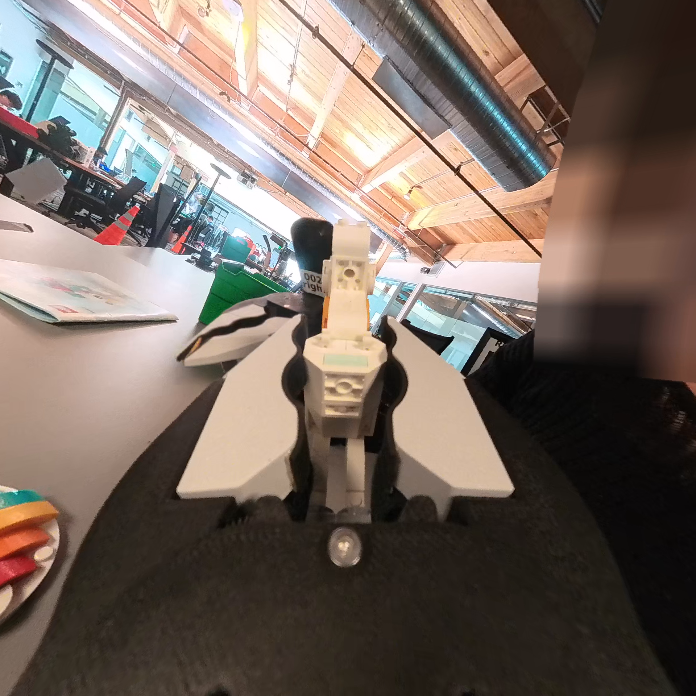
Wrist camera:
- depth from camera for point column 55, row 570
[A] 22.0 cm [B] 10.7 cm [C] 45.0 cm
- B
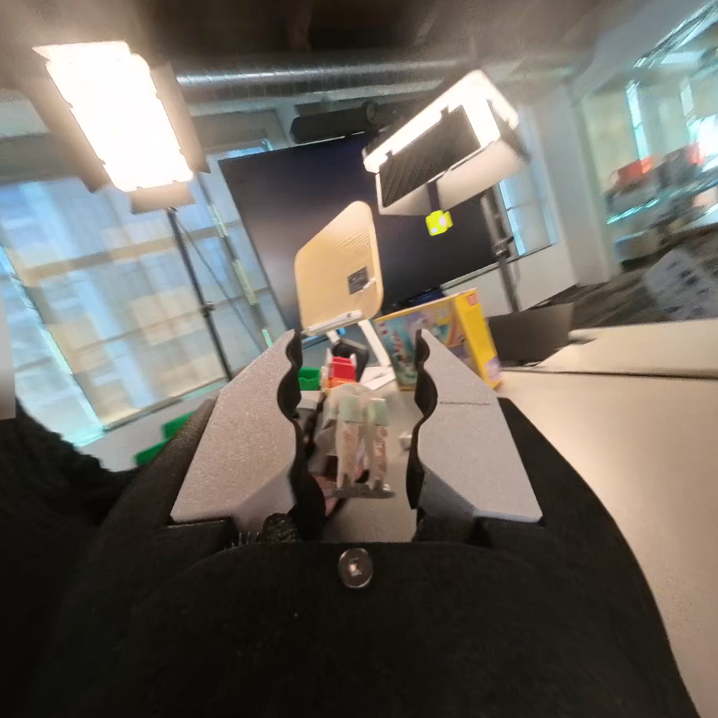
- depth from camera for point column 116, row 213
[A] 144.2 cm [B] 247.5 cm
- B
